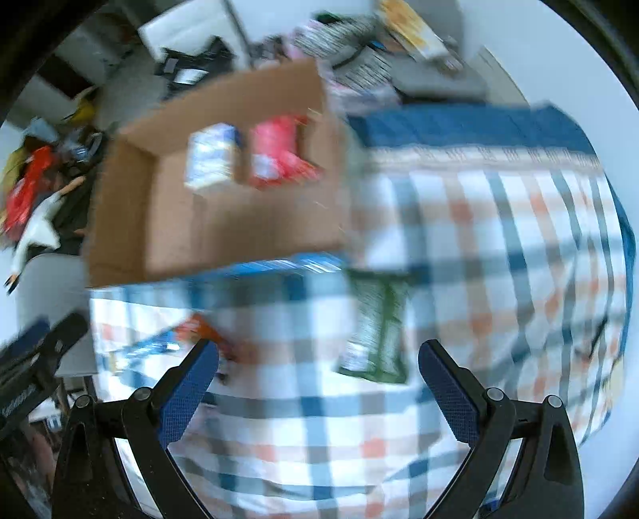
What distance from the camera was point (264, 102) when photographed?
28.7 centimetres

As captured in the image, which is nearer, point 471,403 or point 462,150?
point 471,403

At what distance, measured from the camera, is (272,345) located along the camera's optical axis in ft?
0.877

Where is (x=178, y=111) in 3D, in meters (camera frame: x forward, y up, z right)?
(0.263, 0.234, -0.202)

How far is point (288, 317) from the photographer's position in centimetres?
26.8

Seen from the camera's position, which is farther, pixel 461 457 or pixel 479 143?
pixel 479 143

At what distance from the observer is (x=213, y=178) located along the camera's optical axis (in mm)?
277

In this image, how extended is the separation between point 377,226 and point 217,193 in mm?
212

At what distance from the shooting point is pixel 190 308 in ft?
0.950

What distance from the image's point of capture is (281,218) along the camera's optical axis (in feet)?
0.934

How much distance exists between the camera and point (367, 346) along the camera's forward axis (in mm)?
251

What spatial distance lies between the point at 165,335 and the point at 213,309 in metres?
0.094

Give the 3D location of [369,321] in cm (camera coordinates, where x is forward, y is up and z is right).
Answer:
(25.4, -5.4, 5.6)

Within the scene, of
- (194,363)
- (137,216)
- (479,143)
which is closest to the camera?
(194,363)

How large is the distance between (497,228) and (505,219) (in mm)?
20

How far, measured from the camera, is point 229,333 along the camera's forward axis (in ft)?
0.908

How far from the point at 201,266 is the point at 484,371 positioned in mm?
375

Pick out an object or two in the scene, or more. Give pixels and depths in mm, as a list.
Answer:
- green bag (376,331): 251 mm
- pale blue pack (211,160): 264 mm
- red pack (279,152): 268 mm
- checked cloth (499,239): 239 mm
- open cardboard box (223,223): 296 mm
- orange snack bag (204,331): 271 mm
